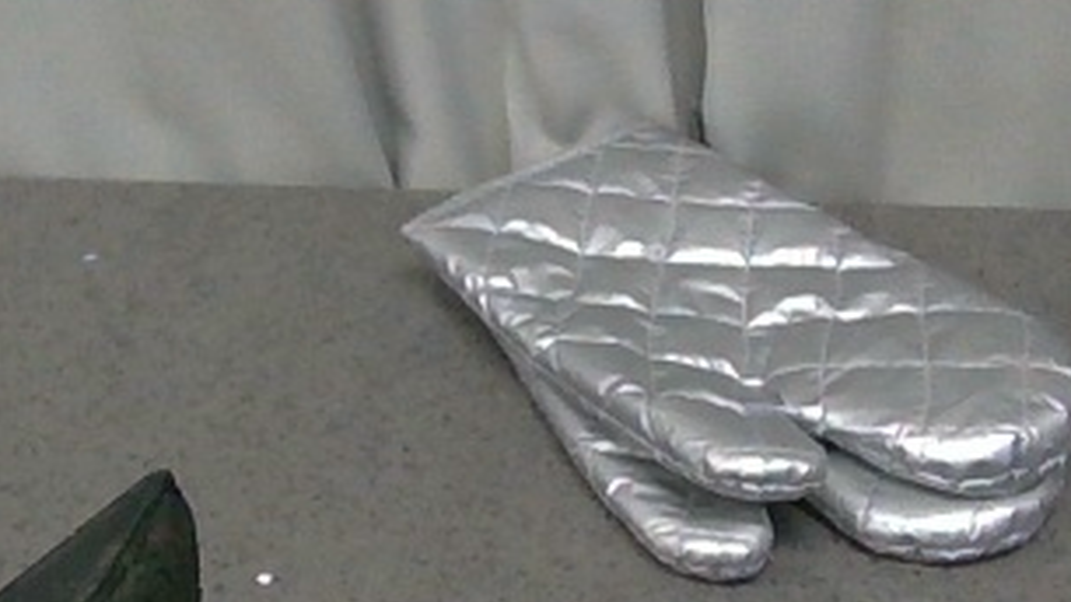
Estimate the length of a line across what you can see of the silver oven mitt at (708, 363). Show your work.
Physical size ~ 27.7 cm
Endpoints: (425, 217), (1031, 531)
Size in pixels = sqrt((1031 - 425)**2 + (531 - 217)**2) = 683 px
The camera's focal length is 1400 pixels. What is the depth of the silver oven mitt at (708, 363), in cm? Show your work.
Depth = focal length * physical size / size in pixels = 1400 * 27.7 / 683 = 56.8 cm
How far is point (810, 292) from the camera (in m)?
0.56
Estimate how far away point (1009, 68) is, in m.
0.65
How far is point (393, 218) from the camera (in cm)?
66.9
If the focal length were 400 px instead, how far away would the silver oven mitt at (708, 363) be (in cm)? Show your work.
Depth = focal length * physical size / size in pixels = 400 * 27.7 / 683 = 16.2 cm
